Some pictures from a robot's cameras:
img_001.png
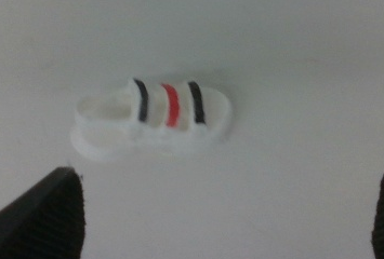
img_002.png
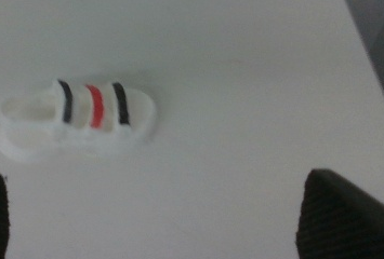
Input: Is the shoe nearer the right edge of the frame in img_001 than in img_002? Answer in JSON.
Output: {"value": "yes"}
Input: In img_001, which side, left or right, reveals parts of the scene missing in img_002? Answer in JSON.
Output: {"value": "left"}
